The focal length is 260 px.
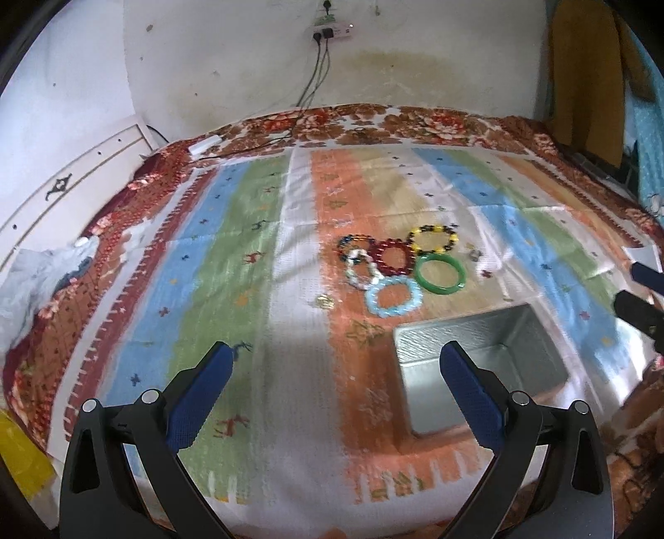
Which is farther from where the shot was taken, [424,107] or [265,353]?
[424,107]

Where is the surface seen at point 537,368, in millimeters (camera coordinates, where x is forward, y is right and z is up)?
(165, 181, -86)

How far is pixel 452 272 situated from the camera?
1.072 feet

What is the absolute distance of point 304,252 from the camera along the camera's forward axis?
370 millimetres

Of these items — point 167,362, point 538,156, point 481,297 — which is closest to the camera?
point 167,362

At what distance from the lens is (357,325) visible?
0.903 feet

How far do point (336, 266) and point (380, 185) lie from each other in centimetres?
27.4

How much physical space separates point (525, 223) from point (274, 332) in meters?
0.50

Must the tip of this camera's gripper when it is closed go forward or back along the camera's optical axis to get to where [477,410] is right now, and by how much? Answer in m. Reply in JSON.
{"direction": "back", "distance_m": 0.061}

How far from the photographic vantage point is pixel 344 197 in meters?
0.49

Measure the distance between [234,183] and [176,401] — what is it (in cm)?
63.4

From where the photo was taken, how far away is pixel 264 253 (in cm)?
37.2

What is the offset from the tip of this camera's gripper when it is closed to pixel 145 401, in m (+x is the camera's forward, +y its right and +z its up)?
(-0.074, -0.061, -0.006)

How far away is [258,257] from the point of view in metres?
0.37

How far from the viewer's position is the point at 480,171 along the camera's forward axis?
59.4cm

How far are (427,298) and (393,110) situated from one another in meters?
0.93

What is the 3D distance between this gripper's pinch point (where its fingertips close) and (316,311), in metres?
0.16

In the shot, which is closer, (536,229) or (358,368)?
(358,368)

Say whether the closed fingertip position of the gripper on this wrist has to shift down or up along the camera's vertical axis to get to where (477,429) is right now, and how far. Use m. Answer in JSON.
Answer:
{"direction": "down", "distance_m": 0.019}

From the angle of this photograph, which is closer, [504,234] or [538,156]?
[504,234]

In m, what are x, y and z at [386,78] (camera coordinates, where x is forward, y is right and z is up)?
(0.848, 0.214, 0.842)

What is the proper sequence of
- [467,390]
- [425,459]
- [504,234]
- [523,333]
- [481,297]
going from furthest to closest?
[504,234], [481,297], [523,333], [425,459], [467,390]

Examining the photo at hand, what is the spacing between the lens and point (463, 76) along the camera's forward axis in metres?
0.81

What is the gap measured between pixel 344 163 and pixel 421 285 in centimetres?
45.0

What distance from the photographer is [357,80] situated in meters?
0.85

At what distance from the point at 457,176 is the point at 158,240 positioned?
70.3cm

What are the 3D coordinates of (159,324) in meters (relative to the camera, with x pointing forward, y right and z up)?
(0.279, -0.238, -0.068)
